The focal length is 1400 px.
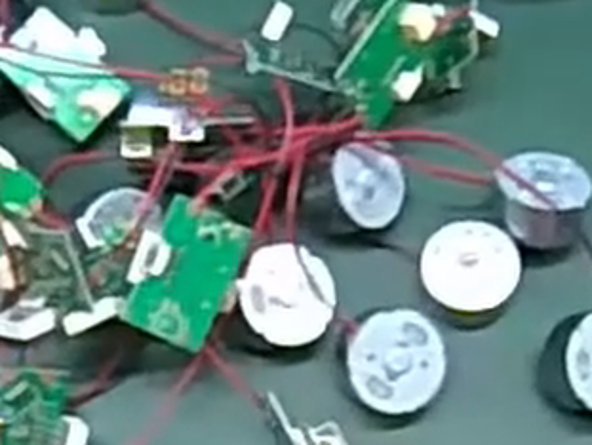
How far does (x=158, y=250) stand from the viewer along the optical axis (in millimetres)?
305

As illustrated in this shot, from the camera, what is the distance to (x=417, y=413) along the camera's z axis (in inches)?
13.05

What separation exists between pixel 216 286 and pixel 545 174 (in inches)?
3.46

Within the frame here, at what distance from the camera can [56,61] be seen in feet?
1.163

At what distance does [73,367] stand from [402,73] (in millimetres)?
104

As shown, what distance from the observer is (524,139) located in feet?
1.267

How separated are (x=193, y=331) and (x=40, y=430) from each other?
0.045m

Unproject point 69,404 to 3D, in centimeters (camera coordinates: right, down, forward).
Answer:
(-5.3, 4.2, 32.7)

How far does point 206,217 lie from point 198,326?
0.079 ft

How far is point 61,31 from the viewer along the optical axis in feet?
1.172

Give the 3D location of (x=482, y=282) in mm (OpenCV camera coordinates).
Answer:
(45, 14, 334)

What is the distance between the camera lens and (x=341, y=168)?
0.335 m

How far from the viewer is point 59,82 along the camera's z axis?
1.165 ft

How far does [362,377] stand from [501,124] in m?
0.100

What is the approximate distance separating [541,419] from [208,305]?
85 mm

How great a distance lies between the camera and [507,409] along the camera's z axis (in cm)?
33.1

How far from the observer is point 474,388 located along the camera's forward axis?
13.10 inches

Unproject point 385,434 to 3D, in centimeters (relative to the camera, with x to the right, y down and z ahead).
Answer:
(2.1, 5.0, 33.0)
